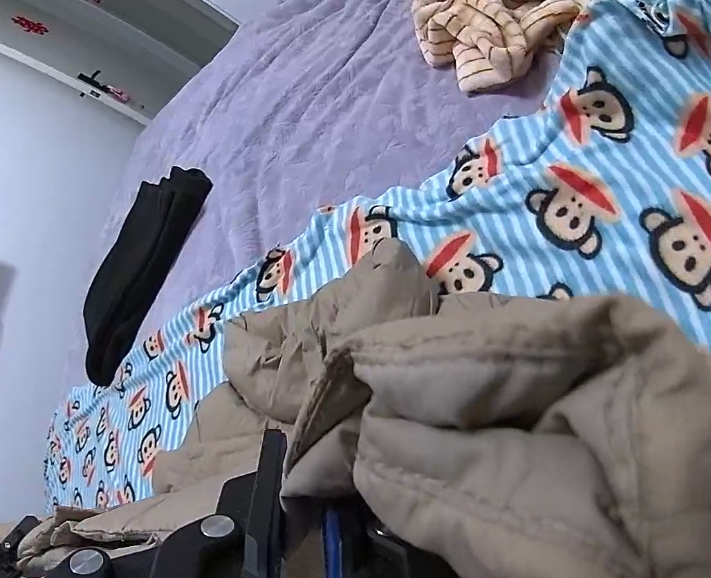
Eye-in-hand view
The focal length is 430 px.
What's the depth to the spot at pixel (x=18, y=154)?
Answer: 1.536 m
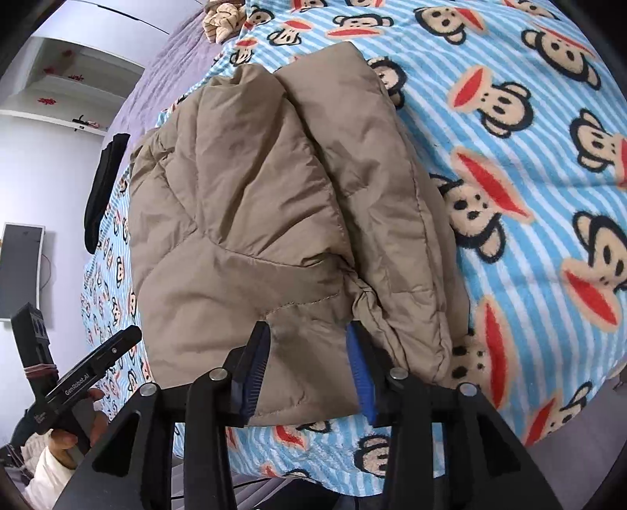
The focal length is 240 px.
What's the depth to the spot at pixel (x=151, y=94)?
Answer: 0.582 m
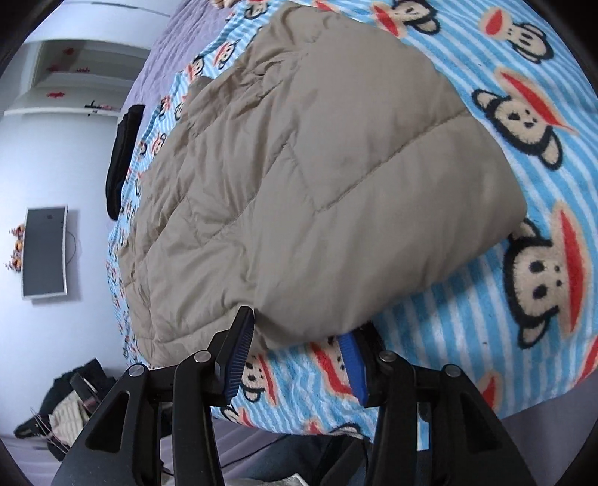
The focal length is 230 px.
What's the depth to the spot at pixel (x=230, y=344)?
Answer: 0.093 m
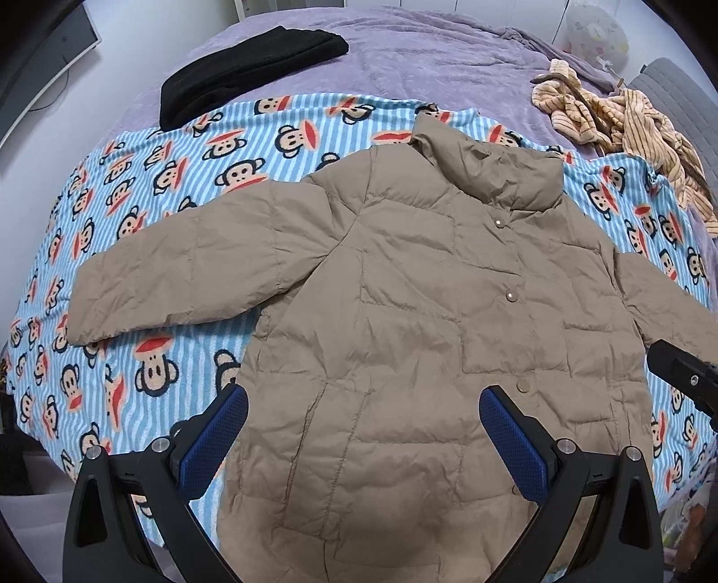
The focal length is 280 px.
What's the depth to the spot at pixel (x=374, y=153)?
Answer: 0.303 m
